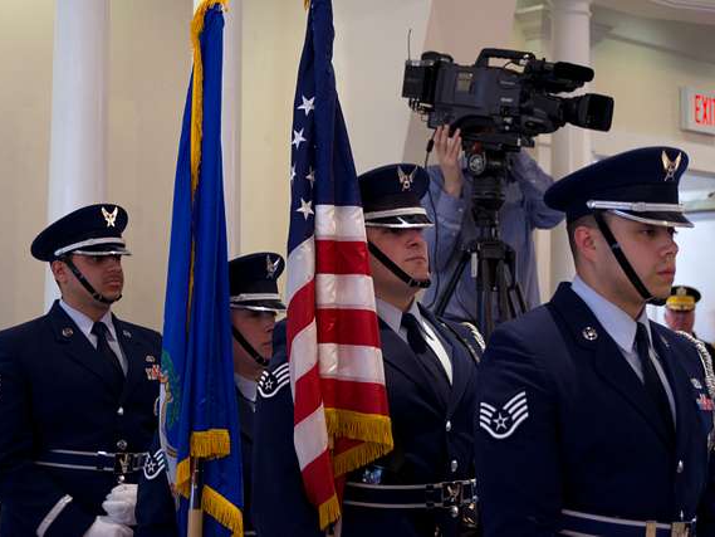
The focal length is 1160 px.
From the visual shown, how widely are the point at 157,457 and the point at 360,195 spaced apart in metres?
0.88

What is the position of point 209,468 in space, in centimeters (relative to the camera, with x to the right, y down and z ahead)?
(-37, 50, 293)

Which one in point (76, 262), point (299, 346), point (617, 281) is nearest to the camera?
point (617, 281)

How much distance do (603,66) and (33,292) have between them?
154 inches

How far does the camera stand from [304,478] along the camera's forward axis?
7.93 feet

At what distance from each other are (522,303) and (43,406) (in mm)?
1644

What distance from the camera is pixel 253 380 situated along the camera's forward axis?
10.3 ft

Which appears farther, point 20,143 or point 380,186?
point 20,143

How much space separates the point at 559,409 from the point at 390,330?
0.74m

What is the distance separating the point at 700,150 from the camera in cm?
760

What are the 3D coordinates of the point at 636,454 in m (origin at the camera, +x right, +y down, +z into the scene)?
(0.47, 0.32, 1.97)

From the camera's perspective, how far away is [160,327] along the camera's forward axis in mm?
5497

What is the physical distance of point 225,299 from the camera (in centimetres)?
304

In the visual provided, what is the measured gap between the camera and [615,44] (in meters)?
7.31

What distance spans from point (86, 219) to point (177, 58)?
215 cm

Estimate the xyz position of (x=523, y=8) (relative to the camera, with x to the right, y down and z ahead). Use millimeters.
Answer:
(958, -1502, 6710)

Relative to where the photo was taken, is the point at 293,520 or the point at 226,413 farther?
the point at 226,413

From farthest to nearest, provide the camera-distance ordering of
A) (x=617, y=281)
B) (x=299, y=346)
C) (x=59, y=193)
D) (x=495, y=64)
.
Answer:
(x=495, y=64)
(x=59, y=193)
(x=299, y=346)
(x=617, y=281)

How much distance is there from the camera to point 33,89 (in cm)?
517

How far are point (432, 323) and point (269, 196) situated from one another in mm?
3139

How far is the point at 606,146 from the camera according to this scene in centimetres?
708

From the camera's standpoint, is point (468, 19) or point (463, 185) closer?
point (463, 185)

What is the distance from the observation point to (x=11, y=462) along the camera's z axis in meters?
3.33
